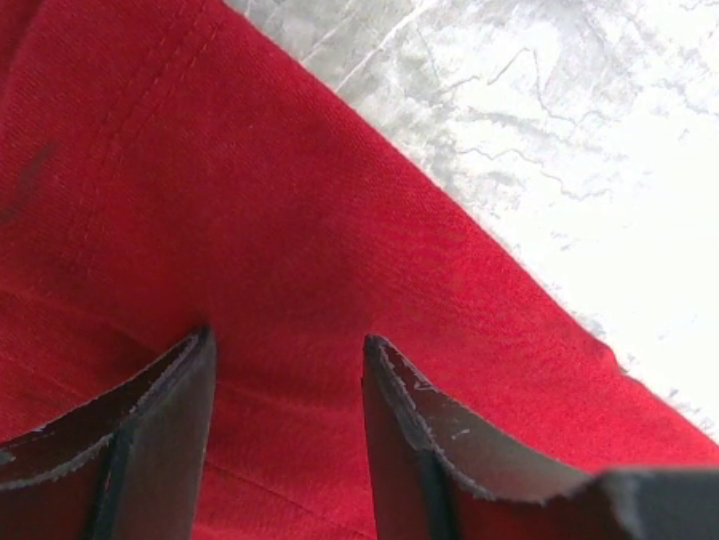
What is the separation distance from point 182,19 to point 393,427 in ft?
0.271

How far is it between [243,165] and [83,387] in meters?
0.066

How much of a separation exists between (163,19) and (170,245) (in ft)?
0.155

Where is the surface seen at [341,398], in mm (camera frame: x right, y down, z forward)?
(-5, 36, 176)

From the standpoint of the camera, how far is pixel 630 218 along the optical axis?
0.186 metres

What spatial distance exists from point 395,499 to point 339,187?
0.074m

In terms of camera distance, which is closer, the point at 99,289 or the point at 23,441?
the point at 23,441

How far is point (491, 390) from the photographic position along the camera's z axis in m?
0.196

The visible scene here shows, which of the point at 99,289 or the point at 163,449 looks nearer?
the point at 163,449

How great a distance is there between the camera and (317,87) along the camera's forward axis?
0.426 feet

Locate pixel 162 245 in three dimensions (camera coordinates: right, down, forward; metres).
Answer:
(-0.044, -0.005, 0.135)

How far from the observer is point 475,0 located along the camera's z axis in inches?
5.35

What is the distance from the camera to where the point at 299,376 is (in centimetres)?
16.7

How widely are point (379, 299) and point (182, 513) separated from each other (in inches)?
2.86

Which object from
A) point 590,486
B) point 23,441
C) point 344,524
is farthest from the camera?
point 344,524

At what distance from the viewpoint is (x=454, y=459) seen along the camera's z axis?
0.077 metres

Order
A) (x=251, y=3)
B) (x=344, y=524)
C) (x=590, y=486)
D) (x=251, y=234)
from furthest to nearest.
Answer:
(x=344, y=524), (x=251, y=234), (x=251, y=3), (x=590, y=486)

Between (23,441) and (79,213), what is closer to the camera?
(23,441)

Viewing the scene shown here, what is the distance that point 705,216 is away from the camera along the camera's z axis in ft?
0.648

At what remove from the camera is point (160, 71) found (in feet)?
0.386

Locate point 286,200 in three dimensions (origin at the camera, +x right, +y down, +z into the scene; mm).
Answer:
(-17, -16, 141)

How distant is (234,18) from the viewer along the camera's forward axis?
0.385ft
